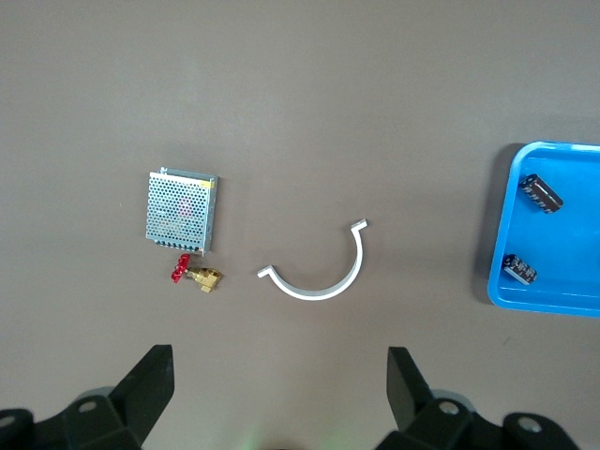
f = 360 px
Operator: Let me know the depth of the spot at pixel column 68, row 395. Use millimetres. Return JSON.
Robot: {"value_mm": 710}
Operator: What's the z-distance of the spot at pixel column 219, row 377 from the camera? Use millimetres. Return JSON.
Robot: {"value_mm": 679}
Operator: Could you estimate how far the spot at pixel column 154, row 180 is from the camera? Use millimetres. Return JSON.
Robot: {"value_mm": 573}
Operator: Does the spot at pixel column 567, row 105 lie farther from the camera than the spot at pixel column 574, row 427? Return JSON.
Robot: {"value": false}
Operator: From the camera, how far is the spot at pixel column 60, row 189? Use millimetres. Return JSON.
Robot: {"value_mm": 623}
